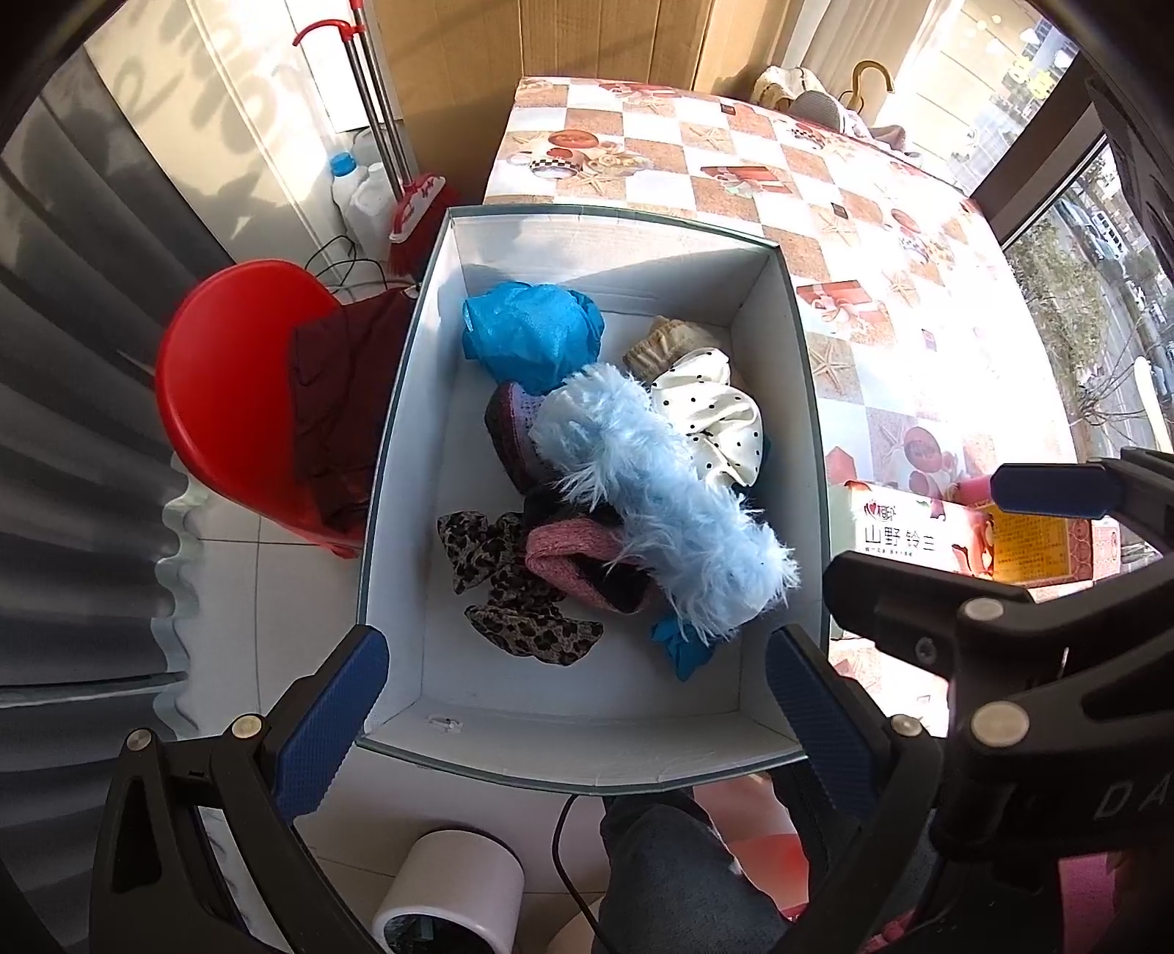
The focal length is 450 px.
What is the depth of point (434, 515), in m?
0.269
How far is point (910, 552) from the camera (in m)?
0.218
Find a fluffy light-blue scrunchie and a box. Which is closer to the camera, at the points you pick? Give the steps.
Fluffy light-blue scrunchie: pixel (719, 564), depth: about 16.6 cm
Box: pixel (613, 723), depth: about 23.8 cm
Depths: 16.6 < 23.8
Closer to the camera: fluffy light-blue scrunchie
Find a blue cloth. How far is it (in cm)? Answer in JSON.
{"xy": [532, 336], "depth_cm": 23.1}
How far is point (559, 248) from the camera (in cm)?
25.5
